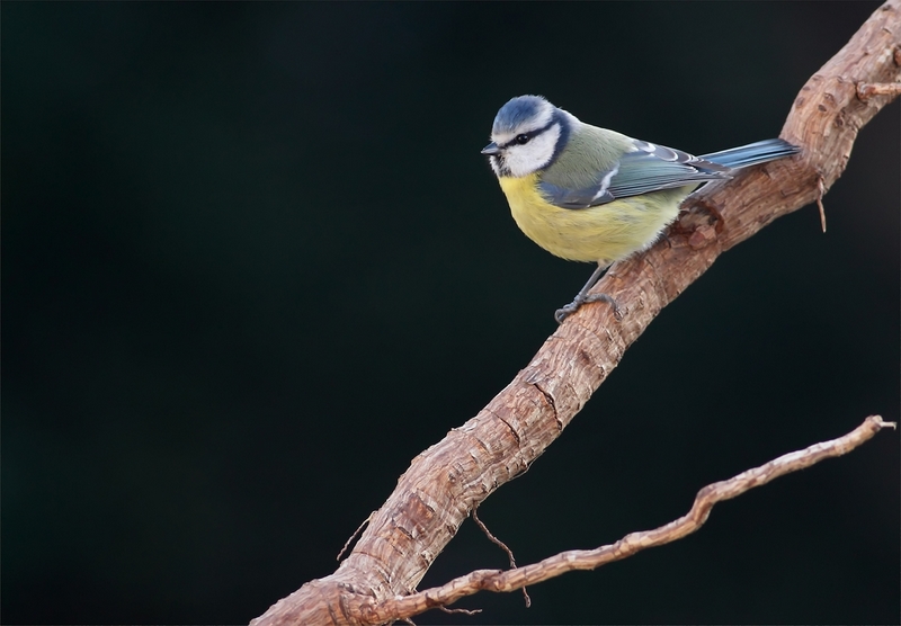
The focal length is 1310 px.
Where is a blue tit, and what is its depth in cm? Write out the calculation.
Location: (597, 184)
Endpoints: (498, 177), (795, 152)
Size in the image = √((795 − 498)² + (177 − 152)²) = 298 px
Actual size ≈ 10.2 cm
Distance = focal length × actual size / size in the image = 1310 × 10.2 / 298 = 44.8 cm
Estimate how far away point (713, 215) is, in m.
0.439
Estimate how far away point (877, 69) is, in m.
0.444
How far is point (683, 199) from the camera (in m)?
0.450
